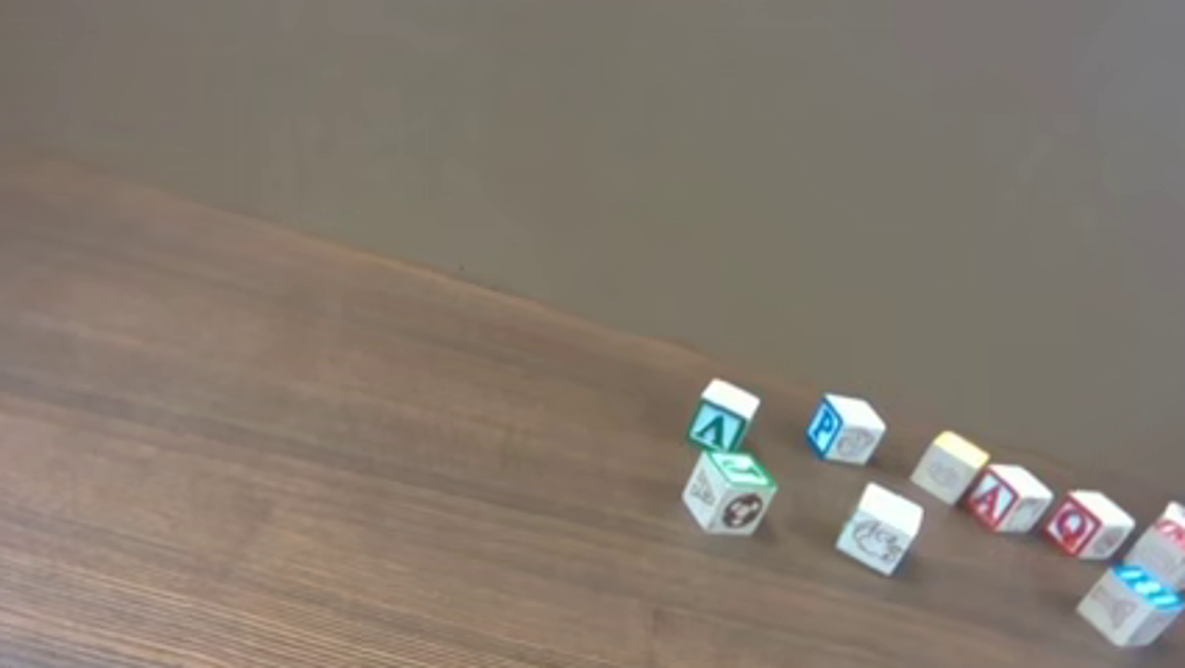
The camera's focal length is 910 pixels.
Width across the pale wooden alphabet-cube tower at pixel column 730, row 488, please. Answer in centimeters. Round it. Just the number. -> 4
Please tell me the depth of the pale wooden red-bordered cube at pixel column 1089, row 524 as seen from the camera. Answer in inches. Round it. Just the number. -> 21
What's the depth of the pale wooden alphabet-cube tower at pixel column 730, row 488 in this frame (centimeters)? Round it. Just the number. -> 43
